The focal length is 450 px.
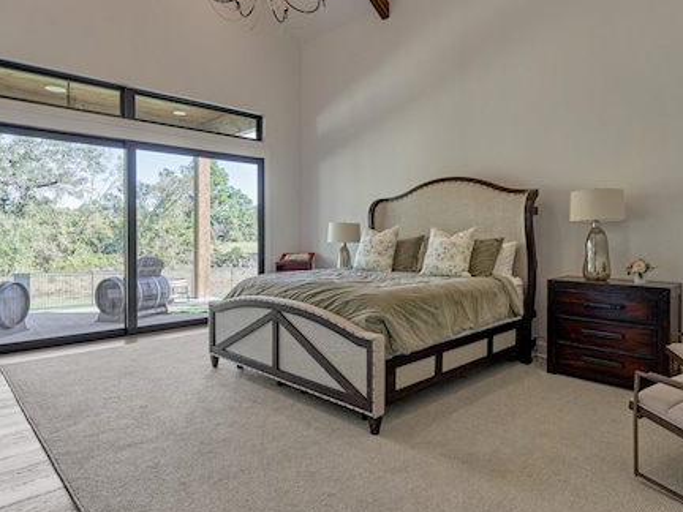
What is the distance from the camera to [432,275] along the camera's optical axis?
13.8 ft

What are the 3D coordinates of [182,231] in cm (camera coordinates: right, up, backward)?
(-197, 33, -603)

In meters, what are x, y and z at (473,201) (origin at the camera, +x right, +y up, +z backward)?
(1.41, 0.58, -4.65)

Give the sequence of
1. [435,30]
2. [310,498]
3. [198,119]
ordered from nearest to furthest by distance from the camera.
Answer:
[310,498], [435,30], [198,119]

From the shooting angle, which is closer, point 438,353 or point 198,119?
point 438,353

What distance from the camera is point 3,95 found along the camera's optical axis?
188 inches

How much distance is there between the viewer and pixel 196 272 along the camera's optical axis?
6182mm

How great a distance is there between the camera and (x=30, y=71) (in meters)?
4.94

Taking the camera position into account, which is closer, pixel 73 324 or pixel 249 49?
pixel 73 324

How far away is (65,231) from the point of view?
207 inches

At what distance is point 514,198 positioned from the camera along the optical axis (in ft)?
14.2

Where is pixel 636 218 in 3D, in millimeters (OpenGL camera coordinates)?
(2560, 323, -3645)

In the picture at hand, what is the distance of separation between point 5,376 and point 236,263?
2.88m

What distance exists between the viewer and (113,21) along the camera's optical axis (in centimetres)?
529

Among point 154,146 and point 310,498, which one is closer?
point 310,498

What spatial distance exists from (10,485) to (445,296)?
2.61 m

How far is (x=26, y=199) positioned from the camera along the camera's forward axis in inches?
198

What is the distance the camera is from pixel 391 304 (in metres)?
2.97

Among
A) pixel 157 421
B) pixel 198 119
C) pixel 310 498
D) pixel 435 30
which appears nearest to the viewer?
pixel 310 498

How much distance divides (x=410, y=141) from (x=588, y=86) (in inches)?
83.2

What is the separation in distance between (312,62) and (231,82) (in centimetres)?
131

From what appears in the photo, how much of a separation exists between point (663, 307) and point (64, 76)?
6097 mm

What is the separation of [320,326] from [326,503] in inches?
46.6
